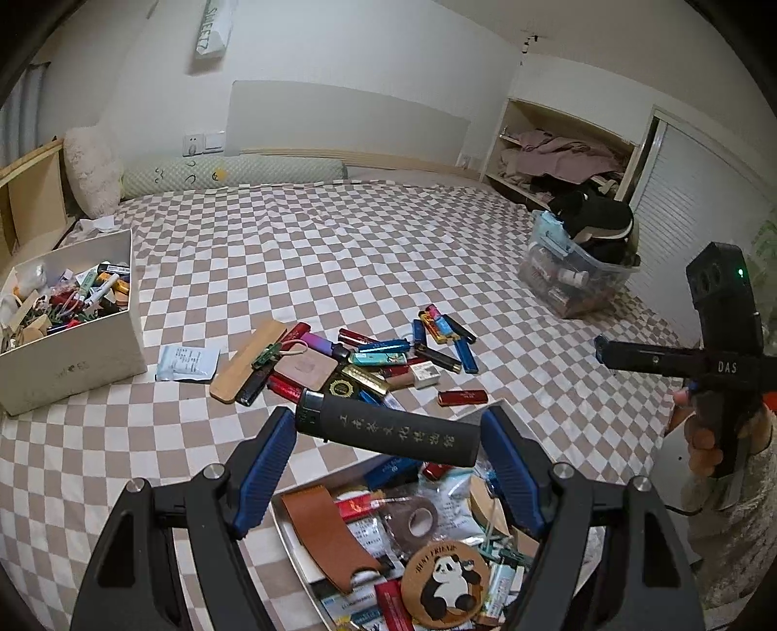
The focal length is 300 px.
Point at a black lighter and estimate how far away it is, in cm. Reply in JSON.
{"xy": [389, 429], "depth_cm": 11.4}
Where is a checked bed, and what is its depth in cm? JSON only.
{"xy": [340, 252], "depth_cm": 66.9}
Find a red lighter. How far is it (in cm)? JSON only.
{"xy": [463, 397], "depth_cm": 42.8}
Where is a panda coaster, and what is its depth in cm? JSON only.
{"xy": [445, 583], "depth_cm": 20.3}
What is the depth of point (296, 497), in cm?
23.7
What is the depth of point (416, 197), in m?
1.10
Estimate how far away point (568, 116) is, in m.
0.99
